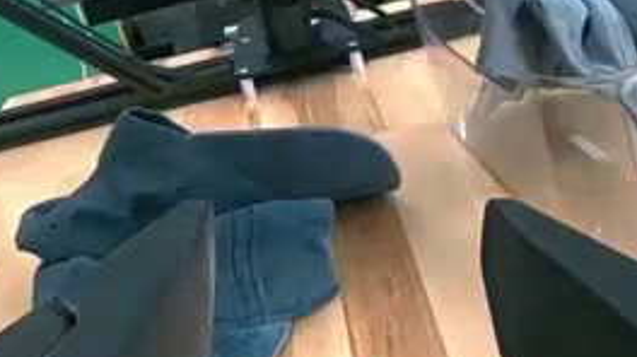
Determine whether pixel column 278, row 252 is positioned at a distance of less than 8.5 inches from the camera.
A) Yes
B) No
B
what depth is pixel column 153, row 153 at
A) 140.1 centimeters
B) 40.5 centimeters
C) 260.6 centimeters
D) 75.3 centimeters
B
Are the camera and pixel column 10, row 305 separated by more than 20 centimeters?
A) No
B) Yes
B
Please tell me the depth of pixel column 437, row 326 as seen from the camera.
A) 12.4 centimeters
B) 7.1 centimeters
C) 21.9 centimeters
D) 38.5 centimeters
D
